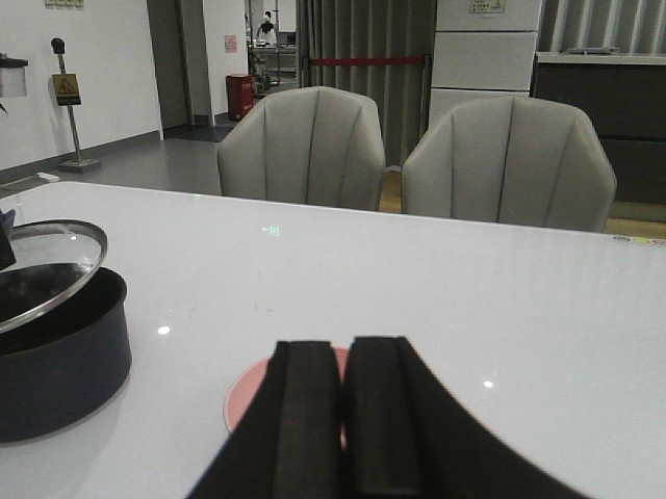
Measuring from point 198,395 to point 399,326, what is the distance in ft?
0.756

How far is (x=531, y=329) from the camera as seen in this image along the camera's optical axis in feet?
1.892

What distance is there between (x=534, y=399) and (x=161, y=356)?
36.3 centimetres

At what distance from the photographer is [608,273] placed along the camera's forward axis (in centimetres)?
70.6

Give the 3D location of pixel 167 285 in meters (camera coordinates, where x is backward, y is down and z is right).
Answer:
(-0.677, 0.063, -0.215)

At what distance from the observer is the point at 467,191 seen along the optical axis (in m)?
1.296

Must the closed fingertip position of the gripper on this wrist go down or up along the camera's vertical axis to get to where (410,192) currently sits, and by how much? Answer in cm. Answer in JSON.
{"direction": "up", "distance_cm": 14.2}

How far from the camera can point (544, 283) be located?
26.77 inches

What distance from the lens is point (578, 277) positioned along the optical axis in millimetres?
700

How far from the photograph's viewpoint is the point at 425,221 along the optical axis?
905 mm

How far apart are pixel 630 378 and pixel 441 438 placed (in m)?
0.509

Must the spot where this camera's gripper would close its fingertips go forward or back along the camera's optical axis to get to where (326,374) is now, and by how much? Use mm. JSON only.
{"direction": "back", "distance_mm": 20}

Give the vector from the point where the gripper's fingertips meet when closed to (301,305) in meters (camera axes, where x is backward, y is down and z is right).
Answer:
(-0.511, 0.051, -0.038)

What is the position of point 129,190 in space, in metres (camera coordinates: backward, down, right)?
(-1.083, -0.099, -0.421)

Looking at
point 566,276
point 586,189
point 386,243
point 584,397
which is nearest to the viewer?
point 584,397

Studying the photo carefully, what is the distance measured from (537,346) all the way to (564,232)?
374mm

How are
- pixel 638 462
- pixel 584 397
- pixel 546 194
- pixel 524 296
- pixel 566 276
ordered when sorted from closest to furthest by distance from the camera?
pixel 638 462
pixel 584 397
pixel 524 296
pixel 566 276
pixel 546 194

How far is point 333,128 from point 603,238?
0.790 metres

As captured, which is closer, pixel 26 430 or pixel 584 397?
pixel 26 430

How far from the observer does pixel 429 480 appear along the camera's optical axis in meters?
0.072

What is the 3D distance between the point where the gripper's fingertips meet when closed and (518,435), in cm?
37.1

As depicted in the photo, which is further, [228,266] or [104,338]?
[228,266]

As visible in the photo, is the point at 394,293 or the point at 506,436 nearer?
the point at 506,436

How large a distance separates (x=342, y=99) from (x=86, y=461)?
1196 millimetres

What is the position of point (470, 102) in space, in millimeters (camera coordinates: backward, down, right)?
(-1321, -348, 362)

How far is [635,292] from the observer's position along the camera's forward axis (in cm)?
65.8

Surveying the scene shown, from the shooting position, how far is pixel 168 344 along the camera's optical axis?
1.793 feet
